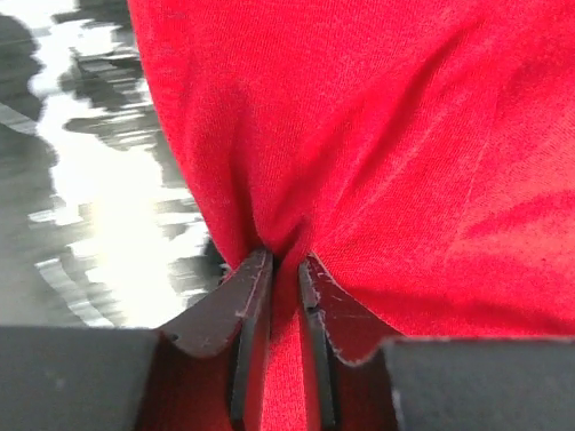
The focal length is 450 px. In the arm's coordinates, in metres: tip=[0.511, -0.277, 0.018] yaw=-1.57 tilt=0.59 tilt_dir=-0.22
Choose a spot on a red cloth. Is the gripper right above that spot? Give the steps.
Red cloth: pixel (412, 103)
Going straight down, the gripper lands at: (281, 259)
Gap right in the image ≈ 0.036 m
Gap up in the image ≈ 0.052 m
Image right, in the arm's axes = (cos(yaw), sin(yaw)) = (cos(-1.57), sin(-1.57)) = (0.001, -1.000)
Image up, in the arm's axes = (-sin(yaw), cos(yaw)) = (1.000, 0.001)
Move = gap right * image right + gap up * image up = 0.036 * (0.001, -1.000) + 0.052 * (1.000, 0.001) = (0.052, -0.036) m
Goal = tip + move = (0.511, -0.277) + (0.052, -0.036) = (0.563, -0.313) m
Length of the move = sqrt(0.052^2 + (-0.036)^2) = 0.063 m
Lined up (within 0.02 m)? 0.063 >= 0.02, so no
